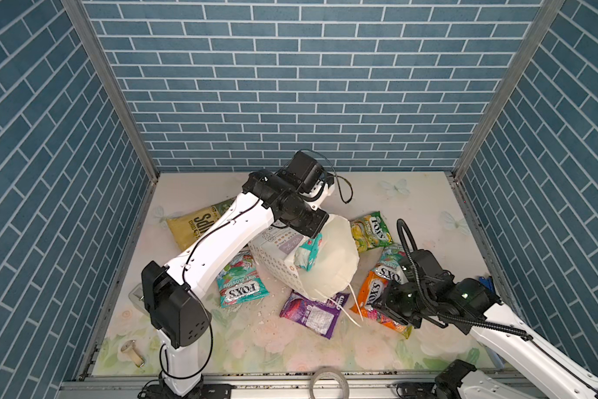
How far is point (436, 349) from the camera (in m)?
0.84
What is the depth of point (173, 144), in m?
1.18
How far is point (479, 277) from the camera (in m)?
0.95
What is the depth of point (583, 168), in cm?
73.6
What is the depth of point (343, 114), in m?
1.06
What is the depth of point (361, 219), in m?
1.05
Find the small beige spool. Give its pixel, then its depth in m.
(129, 347), 0.812 m
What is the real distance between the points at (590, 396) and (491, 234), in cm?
73.0
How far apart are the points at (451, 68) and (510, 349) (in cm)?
79.0
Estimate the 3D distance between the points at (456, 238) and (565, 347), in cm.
38.6
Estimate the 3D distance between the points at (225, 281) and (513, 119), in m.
0.99
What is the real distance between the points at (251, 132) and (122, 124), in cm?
42.3
